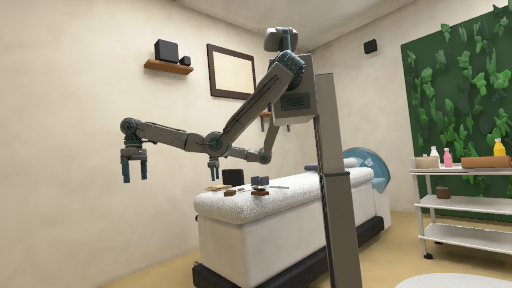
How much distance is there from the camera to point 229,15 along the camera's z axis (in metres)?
3.196

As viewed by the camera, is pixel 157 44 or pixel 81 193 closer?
pixel 81 193

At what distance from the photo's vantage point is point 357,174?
92.84 inches

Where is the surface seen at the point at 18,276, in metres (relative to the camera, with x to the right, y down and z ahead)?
(-1.793, 1.000, 1.753)

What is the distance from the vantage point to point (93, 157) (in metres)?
2.133

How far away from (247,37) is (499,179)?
11.846 ft

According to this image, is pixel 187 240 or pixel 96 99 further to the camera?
pixel 187 240

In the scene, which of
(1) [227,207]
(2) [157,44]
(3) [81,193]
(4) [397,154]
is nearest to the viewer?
(1) [227,207]

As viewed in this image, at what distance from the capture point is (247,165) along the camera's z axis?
331.4cm

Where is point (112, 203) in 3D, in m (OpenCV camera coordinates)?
(-1.356, 0.562, 2.195)

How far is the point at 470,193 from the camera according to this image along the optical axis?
274.6 centimetres

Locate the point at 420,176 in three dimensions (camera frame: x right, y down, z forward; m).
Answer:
(2.204, 0.435, 3.112)

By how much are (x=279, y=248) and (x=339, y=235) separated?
652mm

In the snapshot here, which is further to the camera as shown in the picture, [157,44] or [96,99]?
[157,44]

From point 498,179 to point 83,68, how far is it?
4.435 m

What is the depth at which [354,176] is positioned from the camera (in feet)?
7.567

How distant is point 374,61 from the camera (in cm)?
367.3

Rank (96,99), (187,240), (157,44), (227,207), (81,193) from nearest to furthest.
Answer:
(227,207) < (81,193) < (96,99) < (157,44) < (187,240)

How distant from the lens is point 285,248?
1.605 m

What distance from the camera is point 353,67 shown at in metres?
3.928

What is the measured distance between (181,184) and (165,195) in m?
0.209

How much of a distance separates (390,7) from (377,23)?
280mm

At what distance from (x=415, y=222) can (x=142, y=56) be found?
380.3 cm
